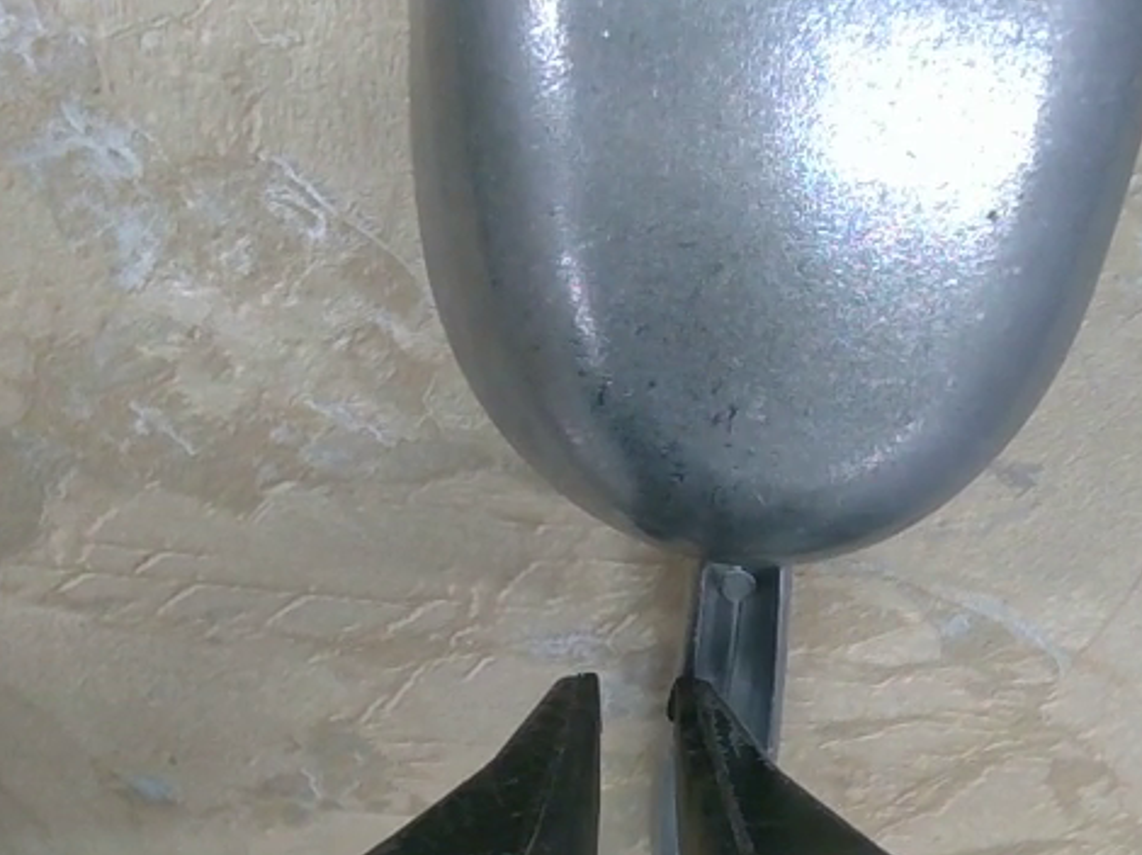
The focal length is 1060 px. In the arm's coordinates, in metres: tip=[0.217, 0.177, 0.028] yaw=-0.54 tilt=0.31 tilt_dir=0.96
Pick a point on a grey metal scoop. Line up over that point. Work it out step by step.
Grey metal scoop: at (771, 178)
Where the gripper would land: (627, 656)
Gap right in the picture ≈ 0.013 m
Gap up in the picture ≈ 0.080 m
Picture right, in the arm's axes = (cos(yaw), sin(yaw)) = (cos(-0.54), sin(-0.54)) = (0.858, -0.514)
Picture up, in the arm's axes = (-sin(yaw), cos(yaw)) = (0.514, 0.858)
Move = gap right × picture right + gap up × picture up = 0.013 × (0.858, -0.514) + 0.080 × (0.514, 0.858) = (0.052, 0.062) m
Target = tip + move = (0.217, 0.177) + (0.052, 0.062) = (0.269, 0.239) m
Distance to move = √(0.052² + 0.062²) = 0.081 m
Lined up before moving (within 0.02 m)? 0.081 ≥ 0.02, so no
